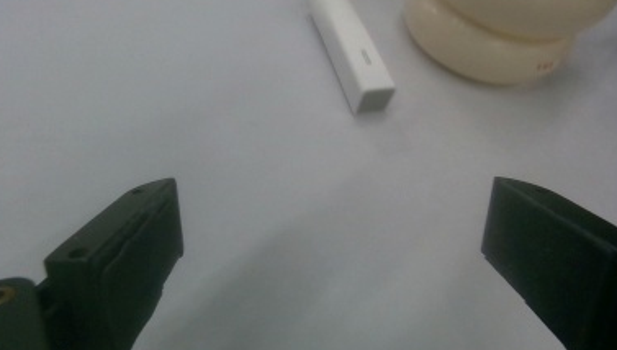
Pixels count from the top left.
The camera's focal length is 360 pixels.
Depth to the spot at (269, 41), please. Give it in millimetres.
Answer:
208 mm
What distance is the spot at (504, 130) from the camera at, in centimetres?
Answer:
19.9 cm
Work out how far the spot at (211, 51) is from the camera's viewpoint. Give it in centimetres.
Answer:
19.8 cm
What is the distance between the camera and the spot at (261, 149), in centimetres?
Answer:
16.8 cm
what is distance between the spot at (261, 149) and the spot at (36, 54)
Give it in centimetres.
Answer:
12.9 cm
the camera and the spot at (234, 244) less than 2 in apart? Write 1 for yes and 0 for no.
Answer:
0
